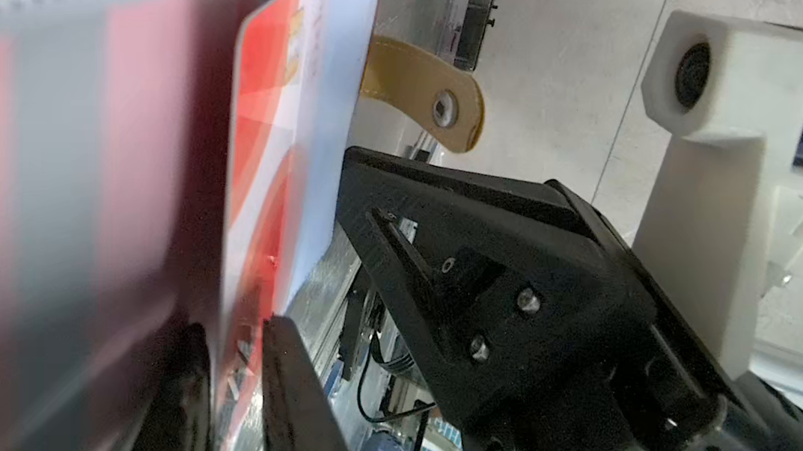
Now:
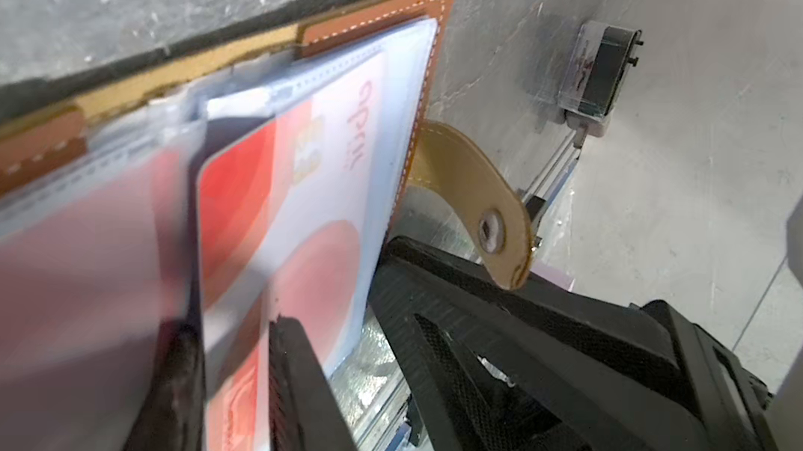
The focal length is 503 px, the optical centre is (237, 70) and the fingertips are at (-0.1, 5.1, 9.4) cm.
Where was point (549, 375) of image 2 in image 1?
[492, 230]
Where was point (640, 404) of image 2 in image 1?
[561, 239]
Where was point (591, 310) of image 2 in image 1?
[511, 185]
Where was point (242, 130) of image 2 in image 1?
out of view
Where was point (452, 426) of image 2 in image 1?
[415, 303]
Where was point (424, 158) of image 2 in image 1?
[372, 69]
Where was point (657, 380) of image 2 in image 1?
[567, 223]
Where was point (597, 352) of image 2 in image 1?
[523, 211]
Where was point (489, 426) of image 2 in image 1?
[437, 303]
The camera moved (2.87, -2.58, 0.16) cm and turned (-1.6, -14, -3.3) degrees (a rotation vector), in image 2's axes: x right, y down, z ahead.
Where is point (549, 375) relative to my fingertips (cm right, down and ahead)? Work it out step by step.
Same point in image 1: (492, 230)
Lens distortion: small
With the camera's turn undone = (492, 230) rotated by (1.6, 14, 3.3) degrees = (657, 262)
Disparity in y = 262 − 375 = -113 px
Pixels from centre = 262 − 70 = 192 px
Depth = (focal length × move down − pixels from centre × move ahead) ÷ disparity = (503 × (-2.58) − 192 × 0.16) ÷ (-113) = (-1297.74 − 30.72) ÷ (-113) = -1328.46 ÷ (-113) = 11.8 cm
Right of the camera ≈ 7.3 cm
Down from the camera ≈ 6.7 cm
Offset = (right, down, depth) − fingertips = (7.3, 6.7, 11.8) − (-0.1, 5.1, 9.4) = (7.4, 1.6, 2.4) cm
Between the fingers? no
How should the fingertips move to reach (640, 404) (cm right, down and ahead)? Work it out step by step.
Same point in image 1: (561, 239)
Lens distortion: small
With the camera's turn undone = (561, 239) rotated by (1.6, 14, 3.3) degrees = (753, 285)
Disparity in y = 285 − 404 = -119 px
Pixels from centre = 285 − 70 = 215 px
Depth = (focal length × move down − pixels from centre × move ahead) ÷ disparity = (503 × (-2.58) − 215 × 0.16) ÷ (-119) = (-1297.74 − 34.4) ÷ (-119) = -1332.14 ÷ (-119) = 11.2 cm
Right of the camera ≈ 9.0 cm
Down from the camera ≈ 7.0 cm
Offset = (right, down, depth) − fingertips = (9.0, 7.0, 11.2) − (-0.1, 5.1, 9.4) = (9.1, 1.9, 1.8) cm
Between the fingers? no
